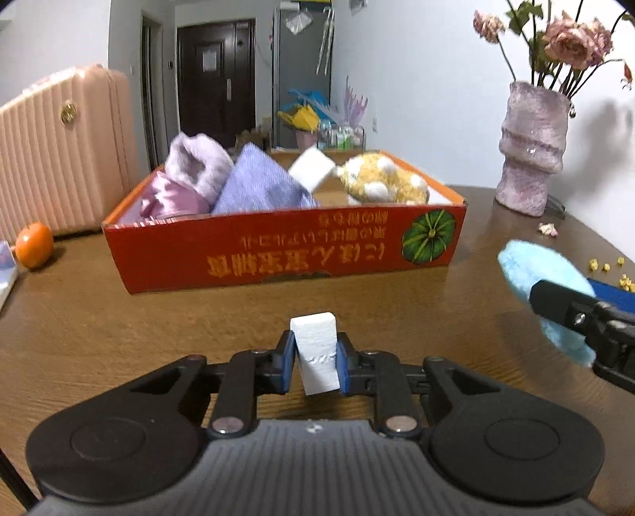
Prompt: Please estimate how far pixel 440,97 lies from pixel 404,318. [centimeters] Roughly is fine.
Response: Between pixel 440,97 and pixel 404,318, the distance is 111 centimeters.

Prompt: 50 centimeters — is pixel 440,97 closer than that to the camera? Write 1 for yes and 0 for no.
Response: 0

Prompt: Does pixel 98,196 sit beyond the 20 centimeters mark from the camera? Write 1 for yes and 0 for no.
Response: 1

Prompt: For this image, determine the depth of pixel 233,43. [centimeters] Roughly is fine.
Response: The z-distance from the camera to pixel 233,43 is 332 centimeters.

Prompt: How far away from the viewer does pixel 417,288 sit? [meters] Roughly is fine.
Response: Along the camera's viewing axis, pixel 417,288 is 0.26 meters out.

